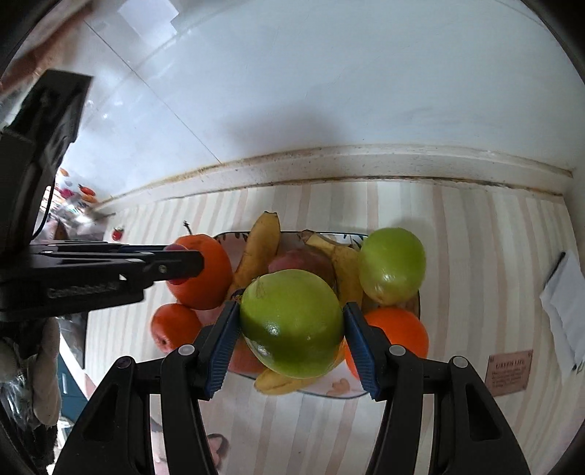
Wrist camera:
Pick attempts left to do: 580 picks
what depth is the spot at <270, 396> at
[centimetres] 21.1 cm
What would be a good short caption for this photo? Robot gripper over a pile of fruit
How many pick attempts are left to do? 580 picks
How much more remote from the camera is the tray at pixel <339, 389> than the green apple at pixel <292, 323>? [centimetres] 8.0 cm
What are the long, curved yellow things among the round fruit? Bananas
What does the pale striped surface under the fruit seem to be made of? Wood, or a wood-look material
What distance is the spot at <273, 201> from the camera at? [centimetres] 29.9 cm
